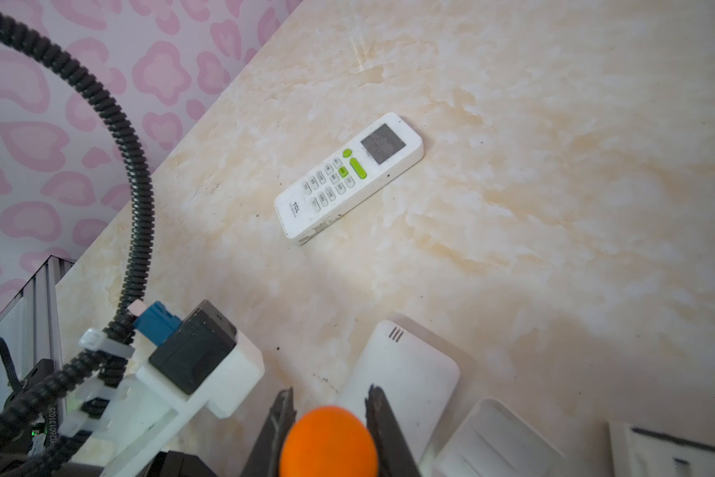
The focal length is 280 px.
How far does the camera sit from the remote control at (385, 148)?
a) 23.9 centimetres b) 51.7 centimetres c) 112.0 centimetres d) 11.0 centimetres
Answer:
a) 23.9 centimetres
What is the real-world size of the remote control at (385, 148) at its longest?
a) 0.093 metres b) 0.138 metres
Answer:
b) 0.138 metres
